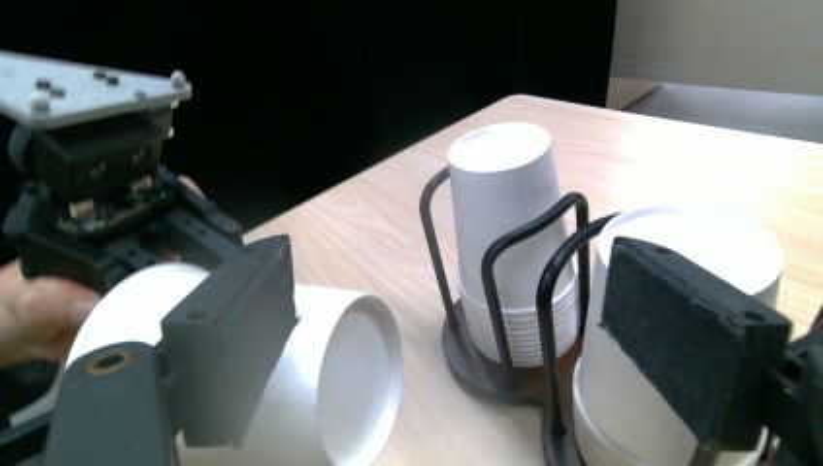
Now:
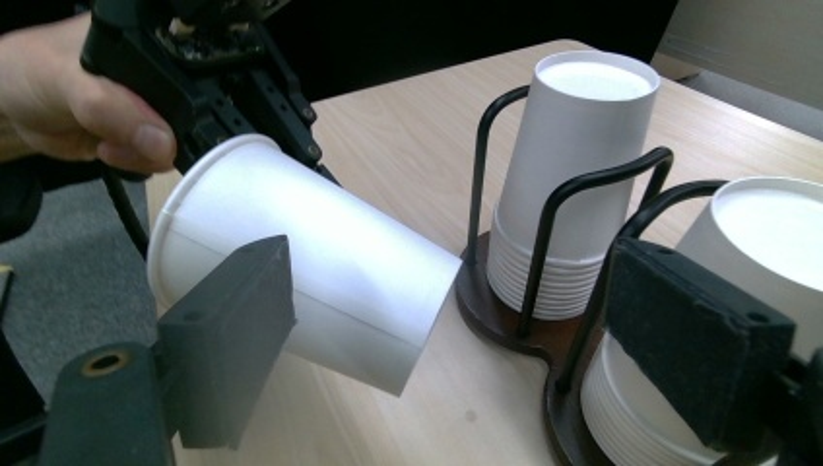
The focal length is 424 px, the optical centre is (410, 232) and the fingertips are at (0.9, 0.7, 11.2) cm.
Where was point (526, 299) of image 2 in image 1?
[501, 352]
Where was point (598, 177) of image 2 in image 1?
[520, 233]
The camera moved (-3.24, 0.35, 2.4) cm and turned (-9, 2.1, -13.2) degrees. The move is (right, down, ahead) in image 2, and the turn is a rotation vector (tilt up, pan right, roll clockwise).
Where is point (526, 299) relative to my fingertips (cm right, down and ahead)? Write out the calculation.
Same point in image 1: (501, 352)
Lens distortion: small
With the camera's turn undone = (501, 352) rotated by (9, -2.1, 13.2) degrees = (461, 298)
Disparity in x = 461 - 526 = -65 px
Pixels from centre = 461 - 410 = 51 px
Depth = (focal length * move right - pixels from centre * move ahead) / disparity = (424 * (-3.24) - 51 * 2.4) / (-65) = (-1373.76 - 122.4) / (-65) = -1496.16 / (-65) = 23.0 cm
Right of the camera = (x - centre x) * depth / focal length = (526 - 410) * 23.0 / 424 = 6.3 cm
Down from the camera = (y - centre y) * depth / focal length = (299 - 232) * 23.0 / 424 = 3.6 cm
Offset = (right, down, depth) - fingertips = (6.3, 3.6, 23.0) - (0.9, 0.7, 11.2) = (5.4, 2.9, 11.8) cm
Between the fingers? no
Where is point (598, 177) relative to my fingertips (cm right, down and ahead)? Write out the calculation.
Same point in image 1: (520, 233)
Lens distortion: small
With the camera's turn undone = (520, 233) rotated by (9, -2.1, 13.2) degrees = (509, 190)
Disparity in x = 509 - 598 = -89 px
Pixels from centre = 509 - 410 = 99 px
Depth = (focal length * move right - pixels from centre * move ahead) / disparity = (424 * (-3.24) - 99 * 2.4) / (-89) = (-1373.76 - 237.6) / (-89) = -1611.36 / (-89) = 18.1 cm
Right of the camera = (x - centre x) * depth / focal length = (598 - 410) * 18.1 / 424 = 8.0 cm
Down from the camera = (y - centre y) * depth / focal length = (177 - 232) * 18.1 / 424 = -2.3 cm
Offset = (right, down, depth) - fingertips = (8.0, -2.3, 18.1) - (0.9, 0.7, 11.2) = (7.1, -3.0, 6.9) cm
Between the fingers? no
